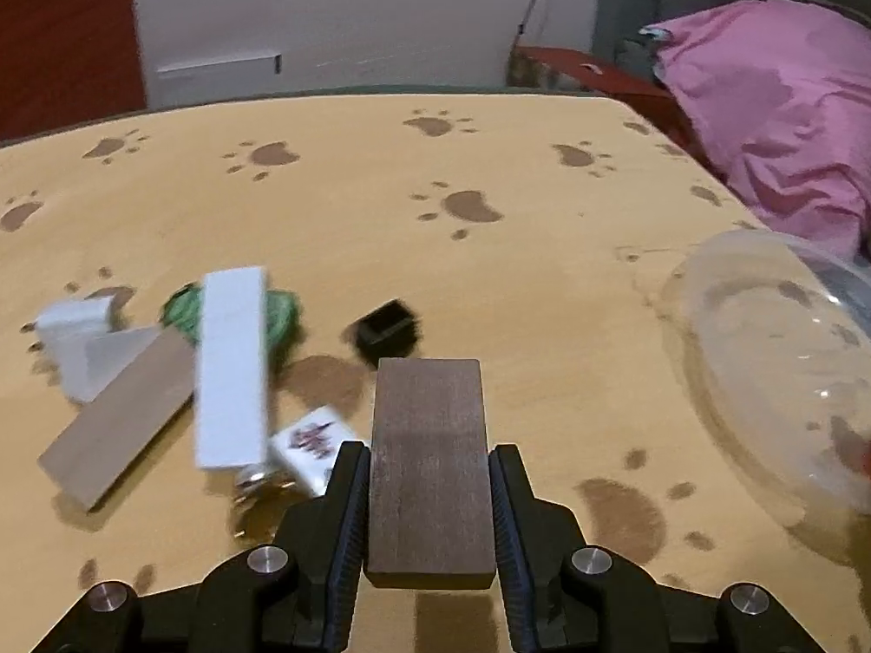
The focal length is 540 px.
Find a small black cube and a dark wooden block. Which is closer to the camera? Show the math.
Small black cube: pixel (388, 332), depth ≈ 24.3 cm
Dark wooden block: pixel (431, 493), depth ≈ 10.9 cm
Comparison: 10.9 < 24.3
Closer: dark wooden block
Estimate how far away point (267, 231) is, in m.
0.33
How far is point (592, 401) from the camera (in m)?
0.25
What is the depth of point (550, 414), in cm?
24.1
